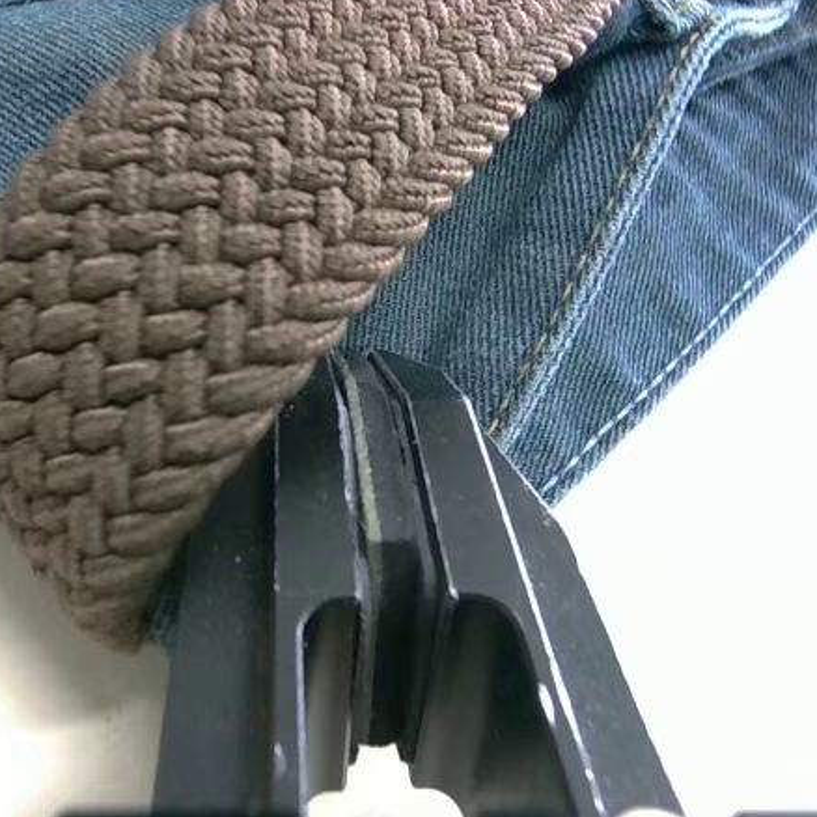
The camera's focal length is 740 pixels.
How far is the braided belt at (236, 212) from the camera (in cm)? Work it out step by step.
Real span ~ 3.3 cm
Edge pixels: (86, 97), (363, 309)
Span in the image = sqrt((363 - 86)**2 + (309 - 97)**2) = 349 px
Depth = focal length * real span / span in the image = 740 * 3.3 / 349 = 7.0 cm
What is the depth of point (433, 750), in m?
0.06
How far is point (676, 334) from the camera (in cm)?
11.5
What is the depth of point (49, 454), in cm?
6.5
